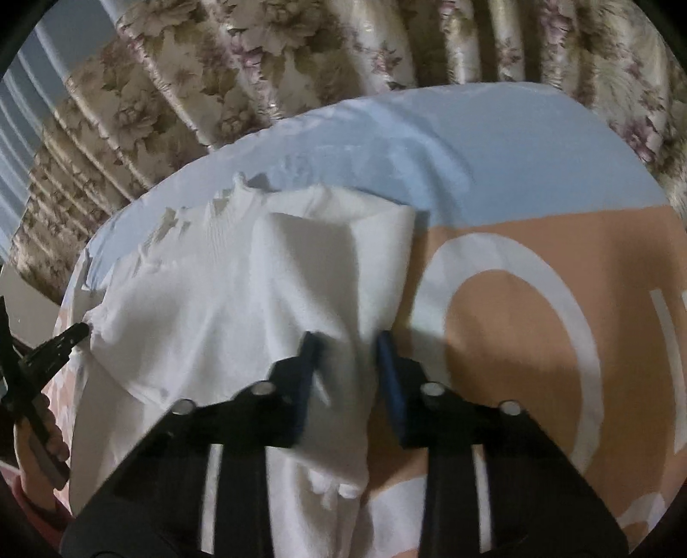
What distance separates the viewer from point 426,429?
64 mm

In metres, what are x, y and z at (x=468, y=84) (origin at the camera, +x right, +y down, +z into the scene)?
(0.151, -0.230, 0.232)

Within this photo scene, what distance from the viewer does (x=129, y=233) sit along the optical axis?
32.7 cm

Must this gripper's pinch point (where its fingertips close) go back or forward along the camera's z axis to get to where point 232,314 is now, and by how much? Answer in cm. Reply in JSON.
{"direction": "forward", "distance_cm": 2.9}

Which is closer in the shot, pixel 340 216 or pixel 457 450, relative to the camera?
pixel 457 450

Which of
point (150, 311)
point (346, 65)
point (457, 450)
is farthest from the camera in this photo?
point (346, 65)

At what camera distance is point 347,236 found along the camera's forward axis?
15.0cm

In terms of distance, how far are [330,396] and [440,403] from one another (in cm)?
4.8

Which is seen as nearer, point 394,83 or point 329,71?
point 394,83

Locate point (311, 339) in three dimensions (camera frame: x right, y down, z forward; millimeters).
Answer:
(-13, 27, 109)

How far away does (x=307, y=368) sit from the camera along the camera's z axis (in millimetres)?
90

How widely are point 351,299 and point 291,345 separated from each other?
0.120 feet

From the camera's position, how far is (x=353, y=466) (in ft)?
0.282

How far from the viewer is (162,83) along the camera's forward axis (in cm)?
34.3

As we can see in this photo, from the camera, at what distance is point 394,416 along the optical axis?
7.5 centimetres

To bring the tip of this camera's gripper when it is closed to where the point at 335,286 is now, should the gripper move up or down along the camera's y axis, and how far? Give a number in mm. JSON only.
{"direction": "up", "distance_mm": 31}

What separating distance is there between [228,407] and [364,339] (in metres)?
0.068

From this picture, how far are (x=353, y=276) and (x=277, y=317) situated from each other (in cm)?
4.4

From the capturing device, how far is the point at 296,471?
0.095 m

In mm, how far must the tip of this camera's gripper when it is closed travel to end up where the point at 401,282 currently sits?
44

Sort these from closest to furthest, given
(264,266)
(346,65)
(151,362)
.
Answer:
(264,266), (151,362), (346,65)

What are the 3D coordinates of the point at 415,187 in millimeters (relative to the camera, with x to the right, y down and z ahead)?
(49, -60, 170)

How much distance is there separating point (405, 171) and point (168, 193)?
355mm

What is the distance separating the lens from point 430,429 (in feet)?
0.208

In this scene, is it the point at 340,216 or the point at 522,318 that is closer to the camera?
the point at 522,318

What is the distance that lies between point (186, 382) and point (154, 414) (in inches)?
1.87

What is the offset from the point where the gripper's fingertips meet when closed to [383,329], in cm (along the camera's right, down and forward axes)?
(1.7, -1.1, -0.9)
